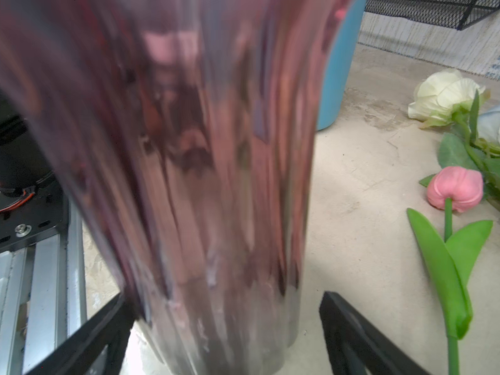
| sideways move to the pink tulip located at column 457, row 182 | right 21 centimetres |
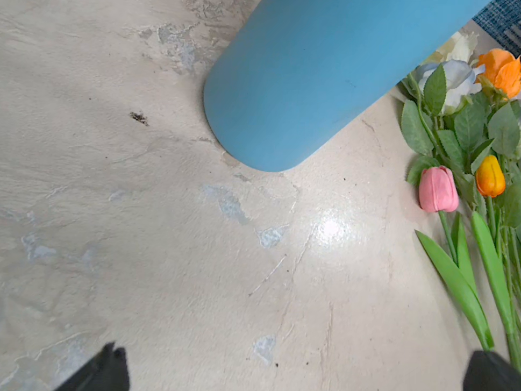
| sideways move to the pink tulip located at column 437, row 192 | right 13 centimetres |
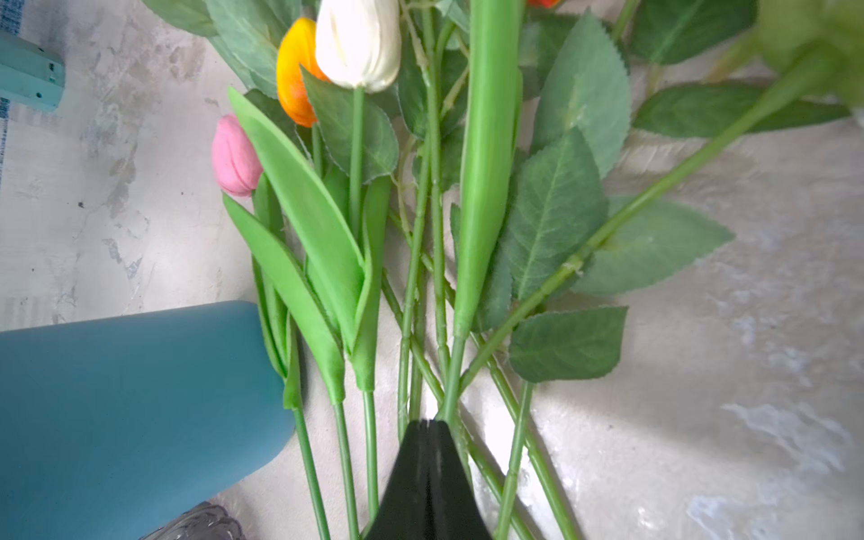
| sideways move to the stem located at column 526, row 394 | right 4 centimetres |
